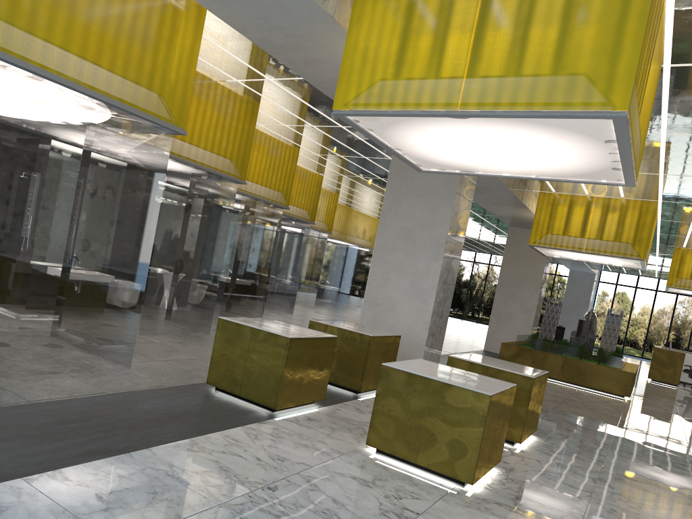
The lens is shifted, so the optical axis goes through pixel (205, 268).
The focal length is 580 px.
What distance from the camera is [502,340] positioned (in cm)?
2428

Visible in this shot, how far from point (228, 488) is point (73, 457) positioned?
1486 mm

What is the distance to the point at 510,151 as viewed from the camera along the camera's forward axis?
7.54 meters

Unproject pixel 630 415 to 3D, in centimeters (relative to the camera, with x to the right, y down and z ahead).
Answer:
(1053, 366, 1431)

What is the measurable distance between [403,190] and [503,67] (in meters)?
7.45

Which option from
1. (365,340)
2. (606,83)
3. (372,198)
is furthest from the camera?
(372,198)

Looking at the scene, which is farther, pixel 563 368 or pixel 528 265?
pixel 528 265

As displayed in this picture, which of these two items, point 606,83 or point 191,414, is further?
point 191,414

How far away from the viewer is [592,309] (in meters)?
21.4

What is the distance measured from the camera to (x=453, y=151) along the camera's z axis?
8122mm

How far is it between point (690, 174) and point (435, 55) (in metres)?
10.9

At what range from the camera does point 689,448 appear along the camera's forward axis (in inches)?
456

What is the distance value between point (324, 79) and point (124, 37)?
3.71 meters

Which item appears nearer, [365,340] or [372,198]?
[365,340]

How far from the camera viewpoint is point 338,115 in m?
7.30

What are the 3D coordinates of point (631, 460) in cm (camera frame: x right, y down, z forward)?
(707, 320, 959)

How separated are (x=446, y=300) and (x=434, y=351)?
123 cm

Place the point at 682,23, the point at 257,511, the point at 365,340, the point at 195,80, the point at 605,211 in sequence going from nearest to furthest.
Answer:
the point at 257,511 → the point at 682,23 → the point at 365,340 → the point at 195,80 → the point at 605,211

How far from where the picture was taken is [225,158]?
44.6ft

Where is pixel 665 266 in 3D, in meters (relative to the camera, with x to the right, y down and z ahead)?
(26.34, -0.10, 33.07)

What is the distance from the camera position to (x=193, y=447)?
6311 mm

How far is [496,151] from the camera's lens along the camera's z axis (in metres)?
7.71

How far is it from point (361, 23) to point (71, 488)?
6206mm
